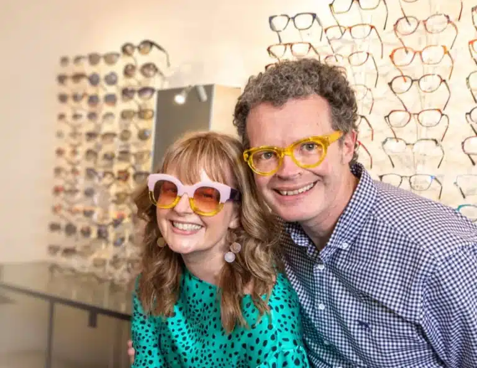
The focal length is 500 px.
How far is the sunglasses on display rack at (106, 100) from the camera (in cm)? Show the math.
Endpoints: (87, 101), (116, 99)
True span ≈ 18.5 cm
Span in pixels = √((116 − 87)² + (101 − 99)²) = 29 px
Distance = focal length × true span / span in pixels = 500 × 18.5 / 29 = 319.0 cm
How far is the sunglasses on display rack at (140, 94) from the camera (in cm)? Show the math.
Endpoints: (121, 94), (155, 93)
True span ≈ 19.8 cm
Span in pixels = √((155 − 121)² + (94 − 93)²) = 34 px
Distance = focal length × true span / span in pixels = 500 × 19.8 / 34 = 291.2 cm
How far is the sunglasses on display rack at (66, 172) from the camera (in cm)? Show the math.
Endpoints: (53, 172), (79, 170)
True span ≈ 17.1 cm
Span in pixels = √((79 − 53)² + (172 − 170)²) = 26 px
Distance = focal length × true span / span in pixels = 500 × 17.1 / 26 = 328.8 cm
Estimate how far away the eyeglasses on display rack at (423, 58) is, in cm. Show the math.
Endpoints: (390, 52), (453, 64)
True span ≈ 25.3 cm
Span in pixels = √((453 − 390)² + (64 − 52)²) = 64 px
Distance = focal length × true span / span in pixels = 500 × 25.3 / 64 = 197.7 cm
